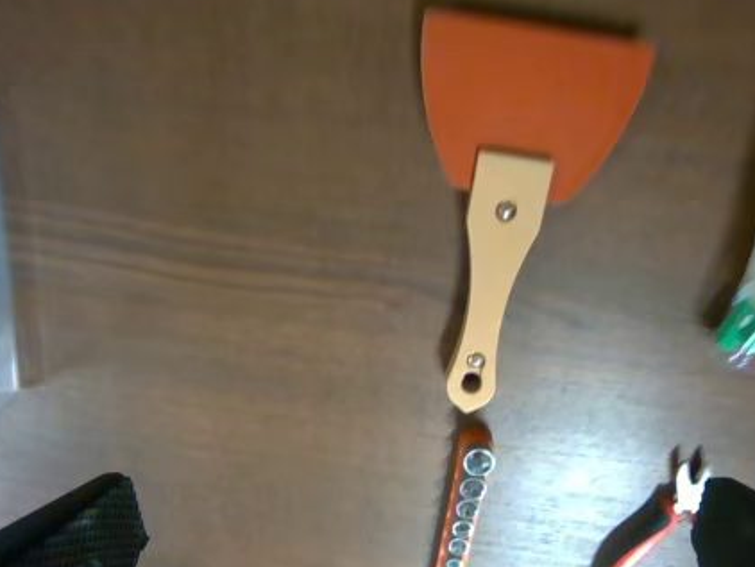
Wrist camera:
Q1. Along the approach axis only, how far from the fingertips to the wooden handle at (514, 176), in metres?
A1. 0.186 metres

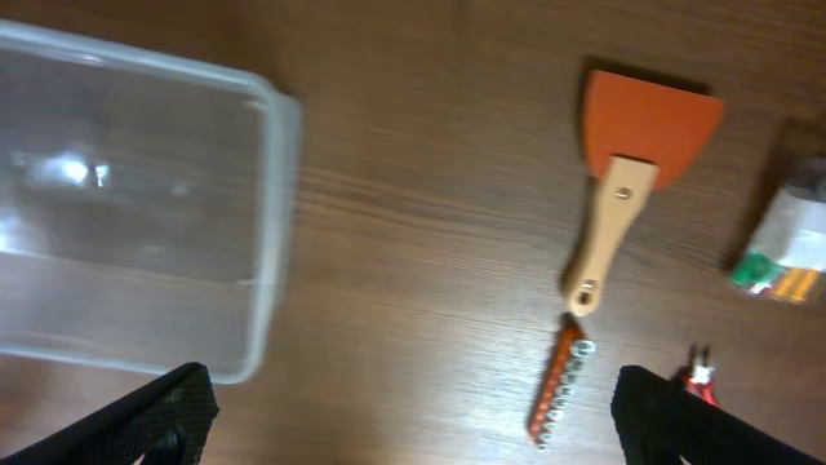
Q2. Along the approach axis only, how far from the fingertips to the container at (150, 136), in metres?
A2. 0.240 metres

